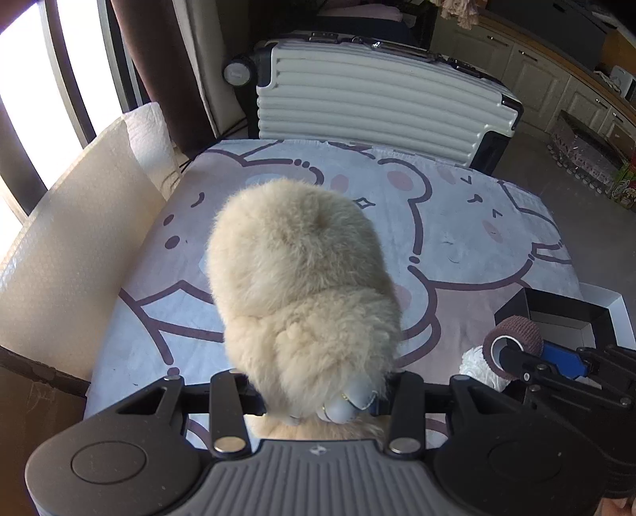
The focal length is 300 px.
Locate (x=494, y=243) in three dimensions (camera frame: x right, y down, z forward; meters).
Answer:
(0.279, -0.076, 0.406)

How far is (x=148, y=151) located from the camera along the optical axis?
0.399 metres

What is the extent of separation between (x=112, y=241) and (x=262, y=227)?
368 mm

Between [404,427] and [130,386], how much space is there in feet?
1.065

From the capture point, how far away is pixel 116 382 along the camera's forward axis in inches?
11.02

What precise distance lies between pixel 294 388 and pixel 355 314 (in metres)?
0.032

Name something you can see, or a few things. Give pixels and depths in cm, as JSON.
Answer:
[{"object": "cream plush toy", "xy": [302, 286], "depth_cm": 10.0}, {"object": "tabletop", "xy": [456, 222], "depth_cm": 42.0}]

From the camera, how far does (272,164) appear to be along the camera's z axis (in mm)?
463

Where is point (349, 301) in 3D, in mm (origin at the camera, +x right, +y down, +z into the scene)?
(11, 3, 99)

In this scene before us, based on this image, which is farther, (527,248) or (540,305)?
(527,248)

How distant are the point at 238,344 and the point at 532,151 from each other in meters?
1.495

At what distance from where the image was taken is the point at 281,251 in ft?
0.328

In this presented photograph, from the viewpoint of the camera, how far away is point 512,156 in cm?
91.8

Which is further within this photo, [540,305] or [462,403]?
[540,305]

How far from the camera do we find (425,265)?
0.372 metres

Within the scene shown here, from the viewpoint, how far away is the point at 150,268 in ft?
1.187

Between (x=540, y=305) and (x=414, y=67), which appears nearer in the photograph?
(x=540, y=305)

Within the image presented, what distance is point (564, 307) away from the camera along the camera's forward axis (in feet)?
0.976
